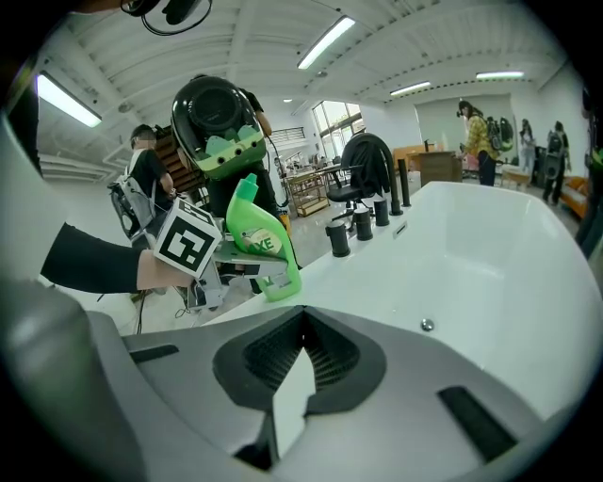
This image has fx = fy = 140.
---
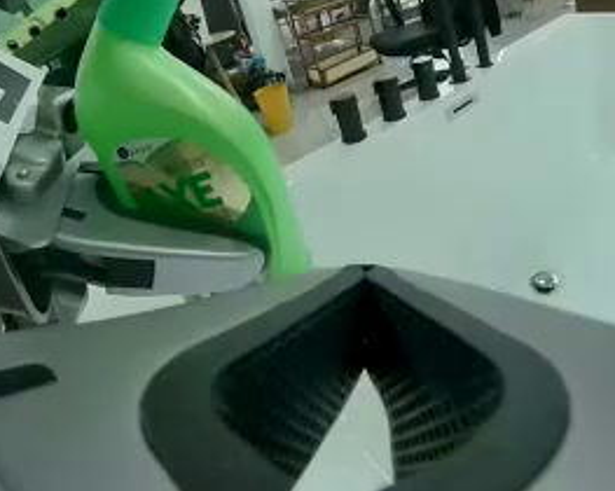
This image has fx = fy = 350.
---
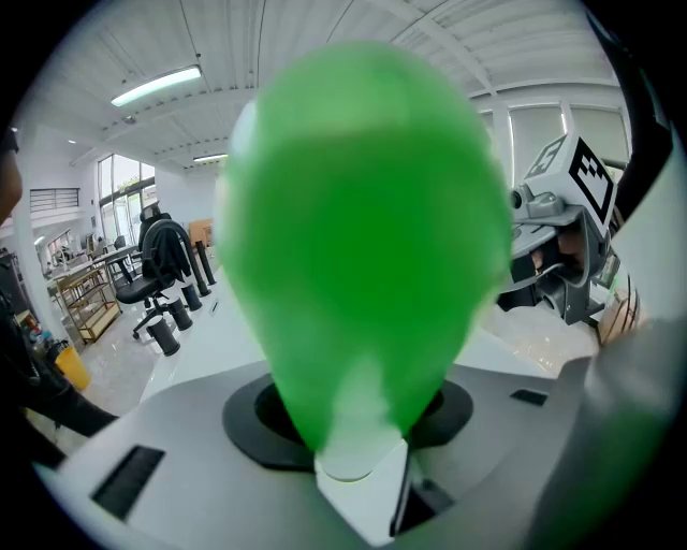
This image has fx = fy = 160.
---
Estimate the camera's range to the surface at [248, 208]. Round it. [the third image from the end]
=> The surface at [248, 208] is at a depth of 19 cm.
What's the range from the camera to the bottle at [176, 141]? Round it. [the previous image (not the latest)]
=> The bottle at [176, 141] has a depth from the camera of 15 cm.
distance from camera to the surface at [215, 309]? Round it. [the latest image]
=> The surface at [215, 309] appears at a camera distance of 46 cm.
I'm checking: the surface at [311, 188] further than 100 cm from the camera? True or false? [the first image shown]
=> True
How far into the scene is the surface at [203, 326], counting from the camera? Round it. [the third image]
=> The surface at [203, 326] appears at a camera distance of 35 cm.
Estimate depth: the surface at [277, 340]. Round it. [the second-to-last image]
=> The range from the camera to the surface at [277, 340] is 8 cm.
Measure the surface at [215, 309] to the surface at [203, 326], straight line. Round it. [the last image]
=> As the crow flies, the surface at [215, 309] to the surface at [203, 326] is 13 cm.
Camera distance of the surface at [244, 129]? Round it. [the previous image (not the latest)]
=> The estimated depth of the surface at [244, 129] from the camera is 16 cm.
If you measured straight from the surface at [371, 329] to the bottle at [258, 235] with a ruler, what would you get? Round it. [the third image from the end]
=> A straight line from the surface at [371, 329] to the bottle at [258, 235] would be 19 cm long.
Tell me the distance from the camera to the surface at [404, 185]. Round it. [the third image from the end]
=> The camera is separated from the surface at [404, 185] by 47 cm.
